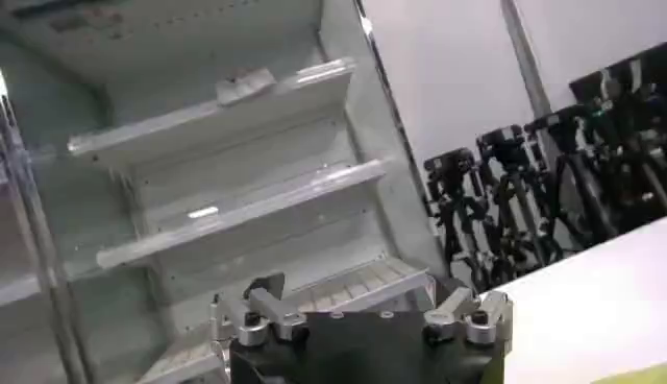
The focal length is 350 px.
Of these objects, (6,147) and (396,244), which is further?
(396,244)

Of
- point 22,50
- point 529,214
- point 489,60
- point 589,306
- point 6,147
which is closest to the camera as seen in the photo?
point 589,306

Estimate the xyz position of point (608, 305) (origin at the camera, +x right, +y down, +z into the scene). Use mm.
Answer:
(354, 140, 441)

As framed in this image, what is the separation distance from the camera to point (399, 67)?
5.577ft

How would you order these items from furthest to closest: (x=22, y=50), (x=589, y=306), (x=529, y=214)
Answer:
1. (x=529, y=214)
2. (x=22, y=50)
3. (x=589, y=306)

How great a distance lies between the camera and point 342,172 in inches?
41.99

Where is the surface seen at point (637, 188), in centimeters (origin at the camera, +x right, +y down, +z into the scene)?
(112.1, -3.0, 126.4)

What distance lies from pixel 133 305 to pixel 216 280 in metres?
0.283

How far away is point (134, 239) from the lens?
50.17 inches

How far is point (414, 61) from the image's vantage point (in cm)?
171.6

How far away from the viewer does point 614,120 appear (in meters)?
1.398

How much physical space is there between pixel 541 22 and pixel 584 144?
0.875 metres

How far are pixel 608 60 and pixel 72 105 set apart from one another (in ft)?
8.338

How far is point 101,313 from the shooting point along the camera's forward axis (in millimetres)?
948

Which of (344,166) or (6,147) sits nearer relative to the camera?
(6,147)

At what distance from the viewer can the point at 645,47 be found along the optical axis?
1.924 metres

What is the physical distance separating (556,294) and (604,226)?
3.214ft

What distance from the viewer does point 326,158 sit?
1.449 metres

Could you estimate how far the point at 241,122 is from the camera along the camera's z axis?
1.229 meters

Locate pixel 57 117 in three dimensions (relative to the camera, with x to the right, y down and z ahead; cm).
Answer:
(-83.7, -23.9, 103.1)

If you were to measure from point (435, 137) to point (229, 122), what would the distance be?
3.307 ft

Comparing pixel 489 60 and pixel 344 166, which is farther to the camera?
pixel 489 60

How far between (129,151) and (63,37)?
373 mm
